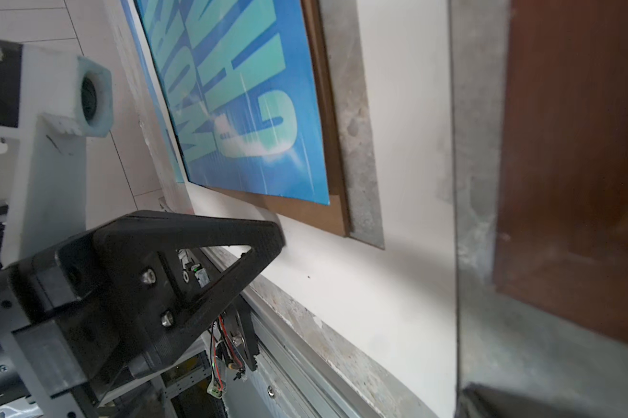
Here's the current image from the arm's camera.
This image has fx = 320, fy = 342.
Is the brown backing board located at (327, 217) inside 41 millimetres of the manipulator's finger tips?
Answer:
No.
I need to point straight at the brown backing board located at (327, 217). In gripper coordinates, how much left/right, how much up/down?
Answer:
Right by 7 millimetres, then up by 35 millimetres.
